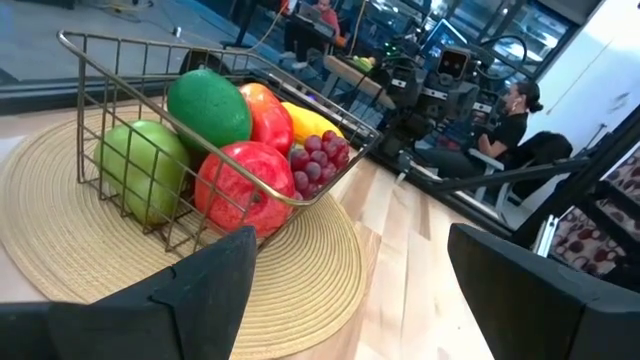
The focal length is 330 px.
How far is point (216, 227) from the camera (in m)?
0.253
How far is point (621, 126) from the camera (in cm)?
59.6
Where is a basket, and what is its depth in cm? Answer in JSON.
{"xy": [185, 230], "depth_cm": 30.1}
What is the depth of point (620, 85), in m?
3.032
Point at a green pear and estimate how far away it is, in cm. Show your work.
Position in the image: (167, 173)
Edges: (115, 126), (176, 201)
Size in the image = sqrt((176 - 115)**2 + (201 - 126)**2) = 97 px
Physical size ~ 7.8 cm
Depth = focal length * physical size / size in the image = 330 * 7.8 / 97 = 26.5 cm
